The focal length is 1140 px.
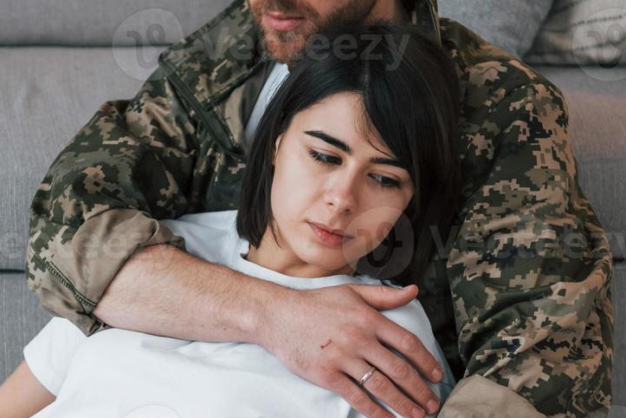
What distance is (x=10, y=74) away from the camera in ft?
6.41

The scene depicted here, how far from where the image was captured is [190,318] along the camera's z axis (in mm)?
1220

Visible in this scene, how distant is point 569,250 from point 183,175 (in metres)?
0.49

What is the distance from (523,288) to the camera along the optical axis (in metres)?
1.20

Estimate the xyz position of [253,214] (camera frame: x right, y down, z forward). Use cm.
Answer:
(-7, 1, 131)

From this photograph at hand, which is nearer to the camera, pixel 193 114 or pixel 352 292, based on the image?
pixel 352 292

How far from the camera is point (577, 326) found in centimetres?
119

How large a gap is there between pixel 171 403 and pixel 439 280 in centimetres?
36

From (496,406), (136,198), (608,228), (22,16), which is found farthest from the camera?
(22,16)

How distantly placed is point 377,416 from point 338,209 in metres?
0.22

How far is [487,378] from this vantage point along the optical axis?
3.81 feet

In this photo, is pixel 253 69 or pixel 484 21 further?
pixel 484 21

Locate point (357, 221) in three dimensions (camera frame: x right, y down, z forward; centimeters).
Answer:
(5, 1, 122)

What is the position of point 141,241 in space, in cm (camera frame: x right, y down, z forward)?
(-19, 4, 129)

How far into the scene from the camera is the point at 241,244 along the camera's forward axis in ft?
4.47

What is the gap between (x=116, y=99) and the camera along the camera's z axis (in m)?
1.81

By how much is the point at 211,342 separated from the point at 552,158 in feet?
1.41

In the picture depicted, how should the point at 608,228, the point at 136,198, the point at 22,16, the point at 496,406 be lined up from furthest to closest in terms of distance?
the point at 22,16 > the point at 608,228 > the point at 136,198 > the point at 496,406

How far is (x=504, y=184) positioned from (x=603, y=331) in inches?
7.5

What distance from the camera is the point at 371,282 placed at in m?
1.29

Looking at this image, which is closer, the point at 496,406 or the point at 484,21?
the point at 496,406

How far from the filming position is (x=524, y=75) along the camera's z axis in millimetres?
1363

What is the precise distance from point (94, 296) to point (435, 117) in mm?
423
